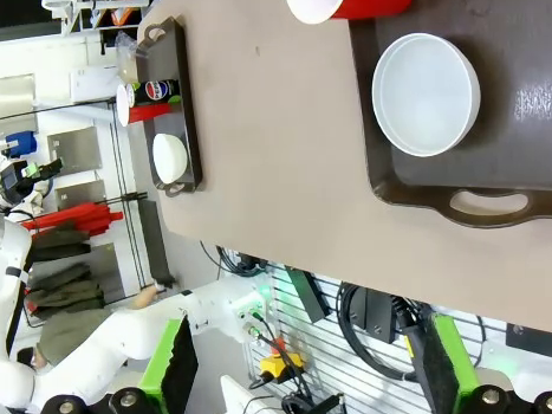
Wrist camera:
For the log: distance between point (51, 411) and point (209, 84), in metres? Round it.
Around 0.77 m.

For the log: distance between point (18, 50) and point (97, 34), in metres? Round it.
Around 0.80 m.

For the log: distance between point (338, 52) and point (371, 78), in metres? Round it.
Around 0.08 m.

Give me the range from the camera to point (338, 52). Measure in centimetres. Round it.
Around 51 cm.

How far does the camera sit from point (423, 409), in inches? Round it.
Around 28 in.

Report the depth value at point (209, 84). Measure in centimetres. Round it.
Around 80 cm.

